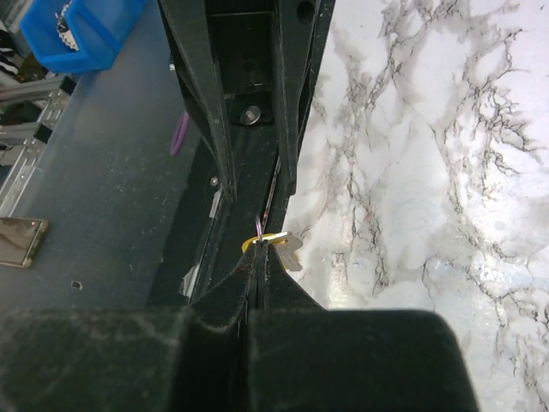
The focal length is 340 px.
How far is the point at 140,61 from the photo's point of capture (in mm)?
632

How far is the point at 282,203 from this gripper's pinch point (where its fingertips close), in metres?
0.239

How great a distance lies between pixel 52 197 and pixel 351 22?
55.2 centimetres

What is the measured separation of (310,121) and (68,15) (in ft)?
1.596

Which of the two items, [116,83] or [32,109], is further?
[32,109]

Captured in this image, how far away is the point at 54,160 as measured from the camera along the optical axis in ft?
2.029

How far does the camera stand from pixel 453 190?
31.4 centimetres

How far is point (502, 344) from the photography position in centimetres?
25.5

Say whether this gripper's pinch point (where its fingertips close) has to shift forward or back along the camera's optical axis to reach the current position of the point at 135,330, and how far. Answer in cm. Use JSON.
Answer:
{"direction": "back", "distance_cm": 11.6}

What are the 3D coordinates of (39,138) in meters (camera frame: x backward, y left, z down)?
(-0.646, 0.461, -0.134)

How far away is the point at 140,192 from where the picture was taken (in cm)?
48.6

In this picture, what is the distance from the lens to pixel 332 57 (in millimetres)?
443

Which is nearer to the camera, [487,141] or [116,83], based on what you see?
[487,141]

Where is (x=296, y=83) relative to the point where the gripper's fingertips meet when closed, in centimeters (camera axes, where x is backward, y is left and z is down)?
(-0.4, -1.5, -7.6)

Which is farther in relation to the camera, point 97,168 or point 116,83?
point 116,83

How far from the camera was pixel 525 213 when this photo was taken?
28.3 centimetres

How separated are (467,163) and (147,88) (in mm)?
516

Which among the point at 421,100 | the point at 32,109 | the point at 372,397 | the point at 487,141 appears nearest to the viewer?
the point at 372,397

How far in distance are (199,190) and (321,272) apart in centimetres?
19.9

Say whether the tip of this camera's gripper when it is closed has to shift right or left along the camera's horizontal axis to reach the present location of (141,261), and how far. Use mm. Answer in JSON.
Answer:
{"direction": "left", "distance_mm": 168}

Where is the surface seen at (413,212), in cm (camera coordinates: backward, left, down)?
(-32.1, -13.1, 0.4)

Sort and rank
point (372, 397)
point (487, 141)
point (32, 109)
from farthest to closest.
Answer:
point (32, 109), point (487, 141), point (372, 397)

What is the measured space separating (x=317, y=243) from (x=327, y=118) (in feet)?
0.516

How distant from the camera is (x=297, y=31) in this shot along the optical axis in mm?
148

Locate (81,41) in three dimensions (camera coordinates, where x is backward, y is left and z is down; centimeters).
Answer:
(-60.0, 35.3, -30.0)

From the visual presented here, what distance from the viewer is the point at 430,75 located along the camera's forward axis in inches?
14.66

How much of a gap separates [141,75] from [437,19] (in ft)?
1.599
